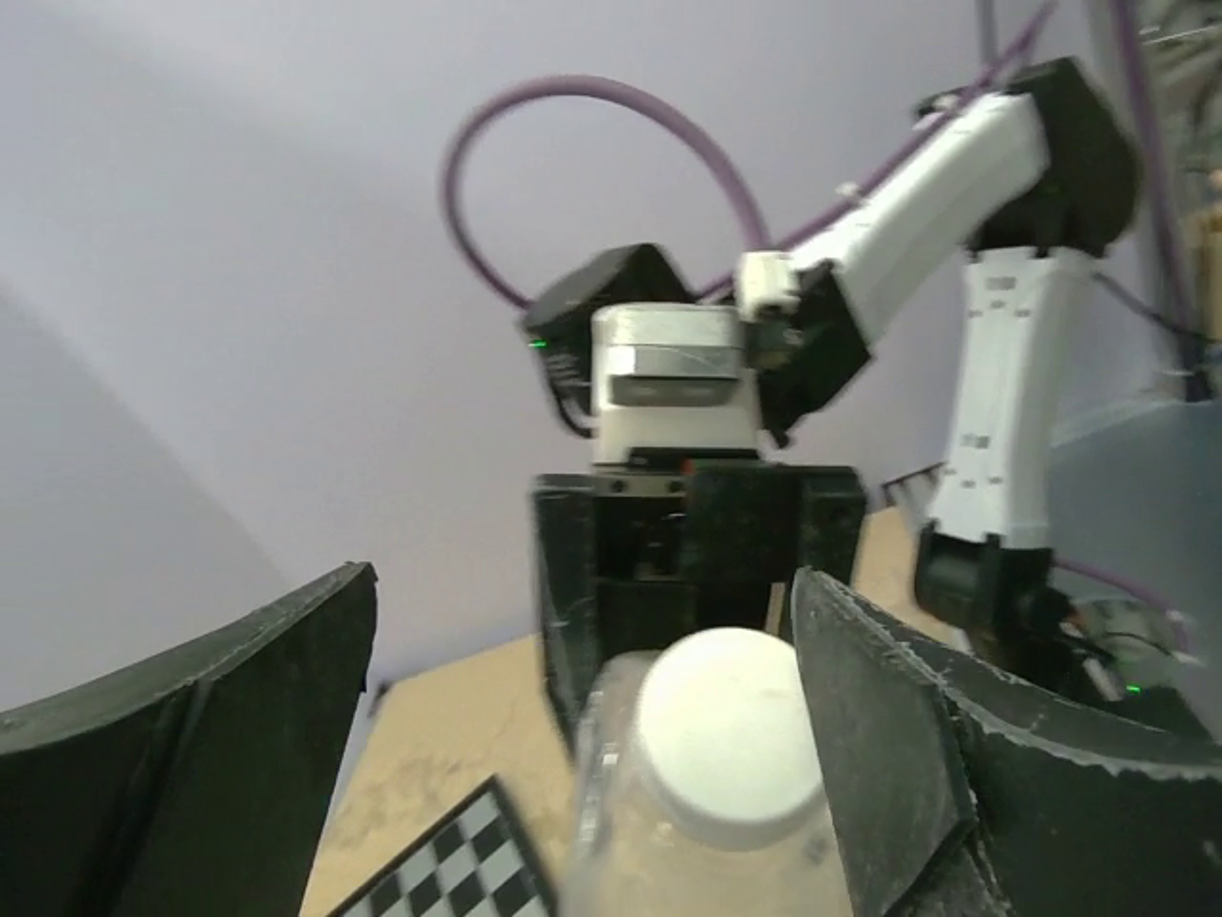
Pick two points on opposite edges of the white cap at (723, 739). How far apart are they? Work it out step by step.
True size ≈ 4.1 cm
Endpoints: (701, 633), (747, 848)
Apparent size = √((747 − 701)² + (848 − 633)²) = 220 px
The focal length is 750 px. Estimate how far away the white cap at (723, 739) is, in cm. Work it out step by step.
Depth = focal length × true size ÷ apparent size = 750 × 4.1 ÷ 220 = 14.0 cm
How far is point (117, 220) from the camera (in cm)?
74.0
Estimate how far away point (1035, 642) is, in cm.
50.4
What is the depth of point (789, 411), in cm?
34.7
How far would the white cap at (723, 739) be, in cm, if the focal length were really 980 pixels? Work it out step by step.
Depth = focal length × true size ÷ apparent size = 980 × 4.1 ÷ 220 = 18.3 cm
